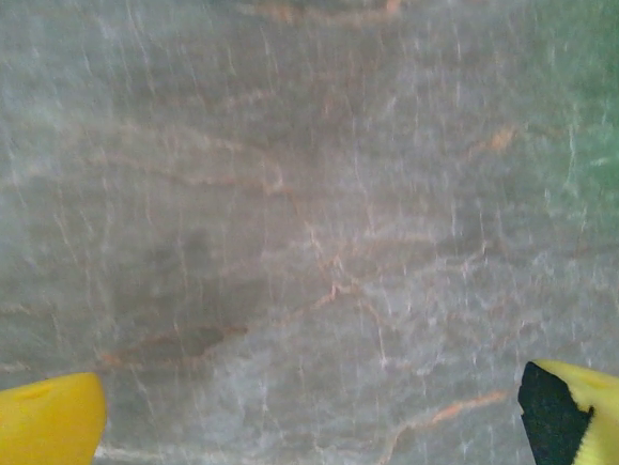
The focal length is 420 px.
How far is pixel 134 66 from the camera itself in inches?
8.48

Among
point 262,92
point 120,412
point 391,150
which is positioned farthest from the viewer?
point 391,150

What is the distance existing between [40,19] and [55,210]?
9.5 cm

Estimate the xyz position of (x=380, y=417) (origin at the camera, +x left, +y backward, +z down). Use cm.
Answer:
(-4.1, -24.7, 10.8)

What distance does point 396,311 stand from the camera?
253 millimetres

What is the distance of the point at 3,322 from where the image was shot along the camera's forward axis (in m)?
0.19

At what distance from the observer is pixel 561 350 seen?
28.8cm

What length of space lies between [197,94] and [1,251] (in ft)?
0.40

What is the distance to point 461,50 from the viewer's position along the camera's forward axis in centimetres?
27.5

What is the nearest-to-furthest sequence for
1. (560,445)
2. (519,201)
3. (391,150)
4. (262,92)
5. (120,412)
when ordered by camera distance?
(560,445), (120,412), (262,92), (391,150), (519,201)

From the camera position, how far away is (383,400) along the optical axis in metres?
0.25

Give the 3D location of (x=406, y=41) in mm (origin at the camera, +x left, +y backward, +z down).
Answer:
(-61, -263, -121)

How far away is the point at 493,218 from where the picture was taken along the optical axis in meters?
0.28

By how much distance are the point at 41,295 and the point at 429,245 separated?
0.700ft

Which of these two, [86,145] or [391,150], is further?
[391,150]

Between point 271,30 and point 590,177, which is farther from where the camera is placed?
point 590,177

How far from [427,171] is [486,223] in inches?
2.15

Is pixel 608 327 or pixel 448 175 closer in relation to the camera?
pixel 448 175

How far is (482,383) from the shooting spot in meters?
0.27

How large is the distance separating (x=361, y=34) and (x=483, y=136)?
0.339 feet

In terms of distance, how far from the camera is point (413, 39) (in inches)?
10.42

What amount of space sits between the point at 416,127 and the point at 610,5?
199 mm

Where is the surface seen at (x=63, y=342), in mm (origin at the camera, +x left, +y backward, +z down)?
(119, -201, 53)
